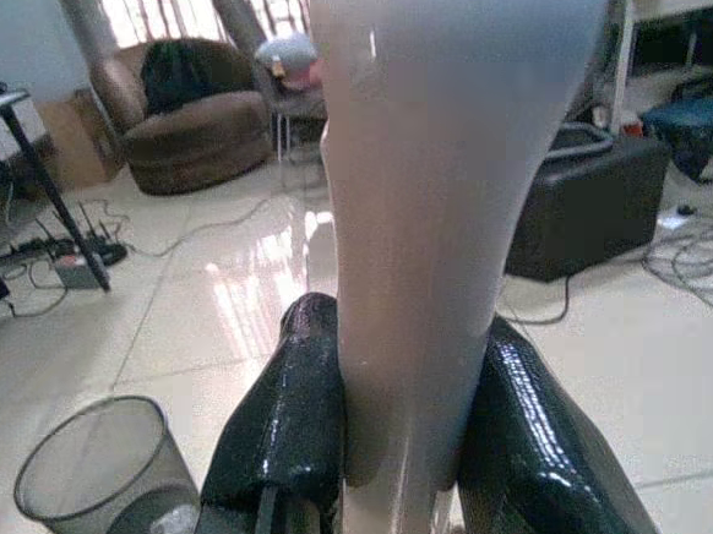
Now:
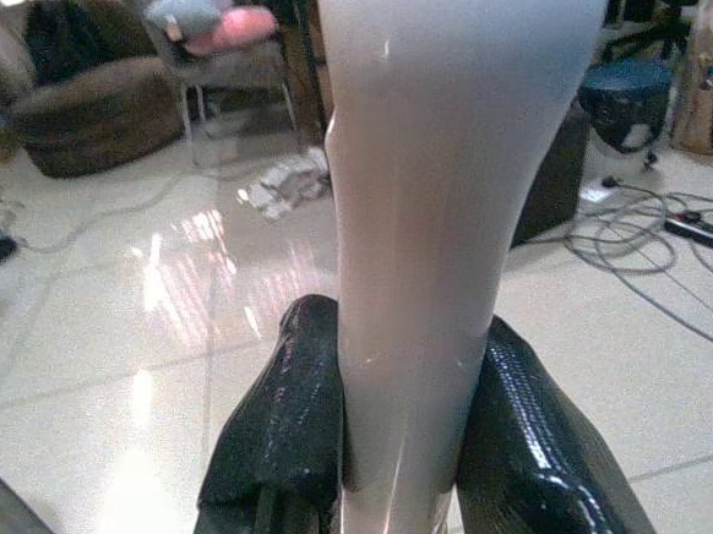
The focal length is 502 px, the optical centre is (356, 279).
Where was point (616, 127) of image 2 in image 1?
[694, 160]
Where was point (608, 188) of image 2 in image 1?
[684, 215]
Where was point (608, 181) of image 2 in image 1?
[684, 210]
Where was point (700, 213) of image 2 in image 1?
out of view
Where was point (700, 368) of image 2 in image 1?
out of view
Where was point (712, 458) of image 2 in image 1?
out of view
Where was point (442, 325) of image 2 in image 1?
on the gripper
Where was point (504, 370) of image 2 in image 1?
on the gripper
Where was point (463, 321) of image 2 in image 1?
on the gripper
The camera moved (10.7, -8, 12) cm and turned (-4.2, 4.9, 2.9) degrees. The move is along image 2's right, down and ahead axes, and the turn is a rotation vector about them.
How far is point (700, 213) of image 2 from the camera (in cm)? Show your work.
Same point in image 1: out of view, so can't triangulate
Depth ≈ 120.2 cm
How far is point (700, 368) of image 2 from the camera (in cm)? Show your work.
Same point in image 1: out of view, so can't triangulate
Depth ≈ 89.7 cm
